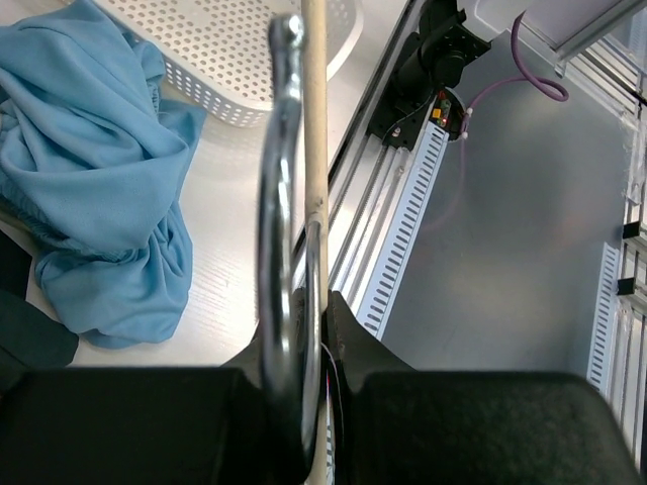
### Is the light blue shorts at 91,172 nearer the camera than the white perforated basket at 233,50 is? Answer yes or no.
Yes

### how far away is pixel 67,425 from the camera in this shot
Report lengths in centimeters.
3.0 cm

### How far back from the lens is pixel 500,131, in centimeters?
62.6 cm

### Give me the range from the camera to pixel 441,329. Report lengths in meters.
0.498 m

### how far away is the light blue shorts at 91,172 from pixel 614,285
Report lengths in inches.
29.4 in

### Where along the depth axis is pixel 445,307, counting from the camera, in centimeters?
50.8 cm

